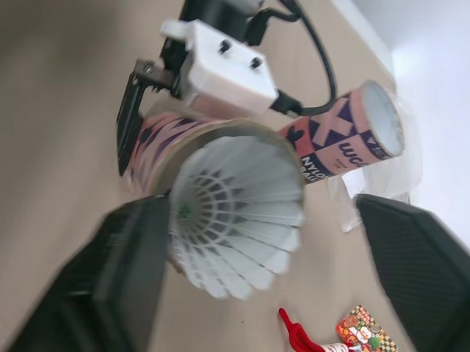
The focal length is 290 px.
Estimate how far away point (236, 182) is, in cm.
14.4
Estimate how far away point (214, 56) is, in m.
0.144
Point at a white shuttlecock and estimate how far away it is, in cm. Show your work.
Position in the image: (260, 216)
Edges: (237, 136), (237, 297)
Apparent span = 297 - 136 = 161 px
Actual span ≈ 7.5 cm
Distance = focal length × actual span / apparent span = 290 × 7.5 / 161 = 13.5 cm
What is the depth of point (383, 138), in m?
0.221
